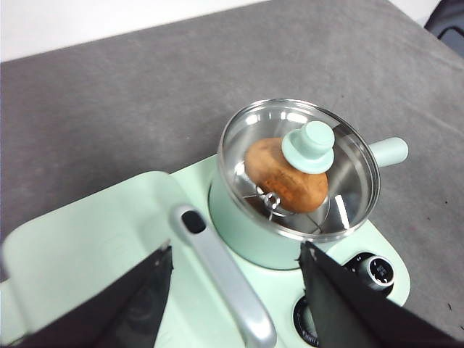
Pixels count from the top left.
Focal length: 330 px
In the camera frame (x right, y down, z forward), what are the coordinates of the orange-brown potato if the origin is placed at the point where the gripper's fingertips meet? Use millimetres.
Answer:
(59, -14, 181)
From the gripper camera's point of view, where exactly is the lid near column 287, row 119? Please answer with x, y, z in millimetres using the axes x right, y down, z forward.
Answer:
(55, -61, 361)
